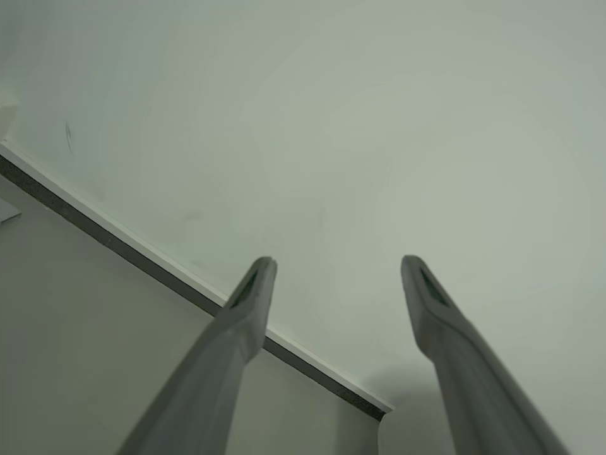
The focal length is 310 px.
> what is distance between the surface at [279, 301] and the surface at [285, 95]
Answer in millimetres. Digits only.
429
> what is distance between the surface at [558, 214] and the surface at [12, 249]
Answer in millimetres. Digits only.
1004
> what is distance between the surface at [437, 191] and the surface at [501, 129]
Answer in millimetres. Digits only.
145
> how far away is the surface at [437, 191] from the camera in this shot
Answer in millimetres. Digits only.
558
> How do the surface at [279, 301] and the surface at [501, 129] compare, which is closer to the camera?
surface at [501, 129]
